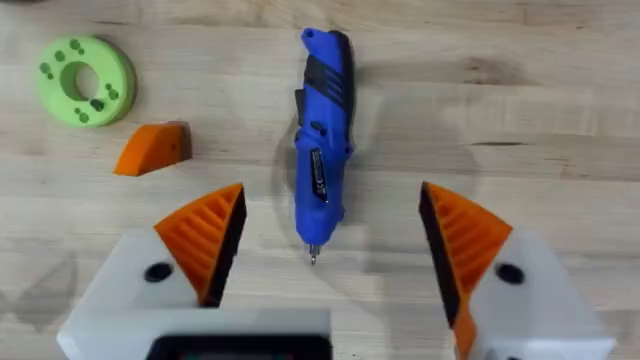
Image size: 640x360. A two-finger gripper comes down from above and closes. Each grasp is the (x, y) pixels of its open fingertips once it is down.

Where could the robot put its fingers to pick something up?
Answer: [[142, 107], [143, 193]]

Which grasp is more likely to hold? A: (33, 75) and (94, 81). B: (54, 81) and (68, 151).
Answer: A

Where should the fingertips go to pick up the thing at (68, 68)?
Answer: [[91, 27], [91, 81]]

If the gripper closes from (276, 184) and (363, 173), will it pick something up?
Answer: Yes

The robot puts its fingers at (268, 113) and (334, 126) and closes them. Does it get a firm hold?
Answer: No

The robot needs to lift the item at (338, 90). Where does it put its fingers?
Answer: [[285, 138], [363, 141]]

